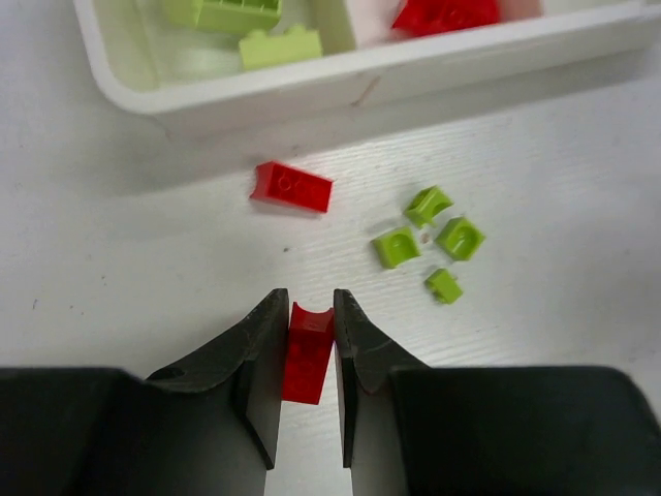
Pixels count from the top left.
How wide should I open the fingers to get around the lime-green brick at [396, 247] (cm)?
1.8 cm
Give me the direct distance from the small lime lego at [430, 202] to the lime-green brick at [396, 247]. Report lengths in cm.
2.7 cm
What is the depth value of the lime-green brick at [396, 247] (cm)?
19.3 cm
